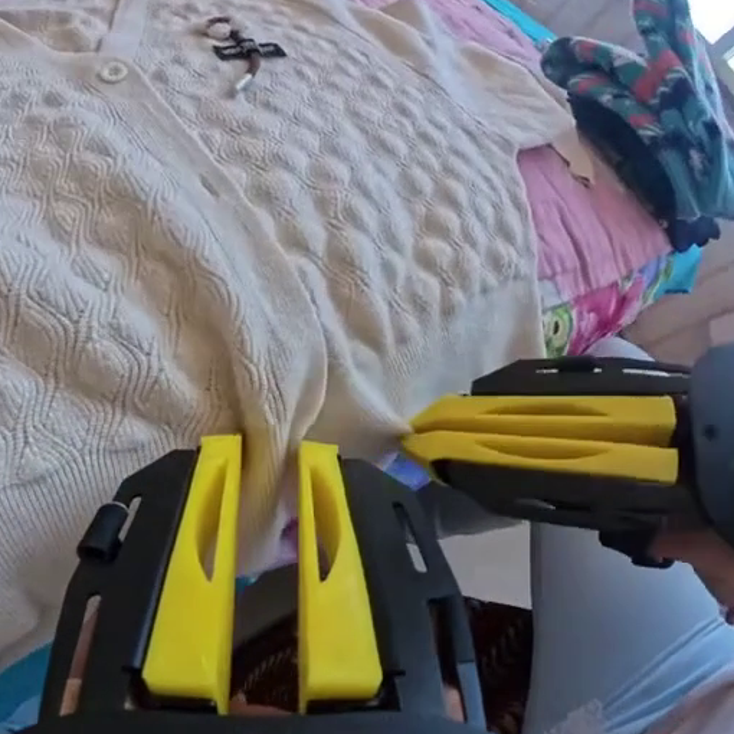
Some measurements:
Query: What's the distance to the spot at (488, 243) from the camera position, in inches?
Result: It's 12.7 in away.
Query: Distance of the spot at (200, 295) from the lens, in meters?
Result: About 0.194 m.
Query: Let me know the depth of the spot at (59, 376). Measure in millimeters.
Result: I'd estimate 150 mm.
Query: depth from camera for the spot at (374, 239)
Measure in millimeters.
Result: 265 mm, roughly.
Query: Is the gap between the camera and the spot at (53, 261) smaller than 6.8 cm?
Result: no
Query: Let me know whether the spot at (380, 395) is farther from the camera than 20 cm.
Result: yes
